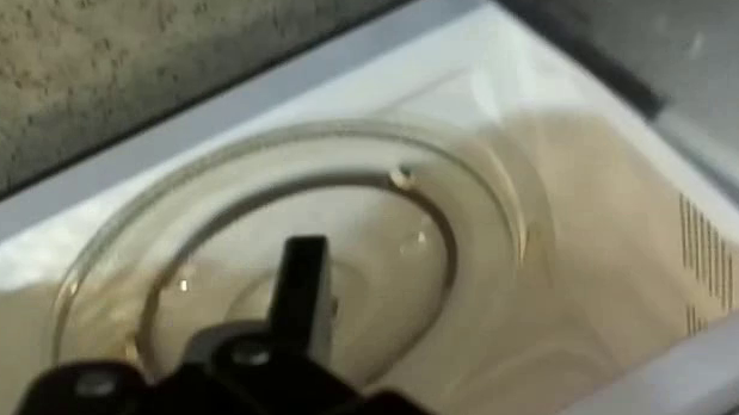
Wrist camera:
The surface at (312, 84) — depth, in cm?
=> 41.0
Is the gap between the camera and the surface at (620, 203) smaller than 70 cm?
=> yes
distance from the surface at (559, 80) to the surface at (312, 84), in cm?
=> 12.4
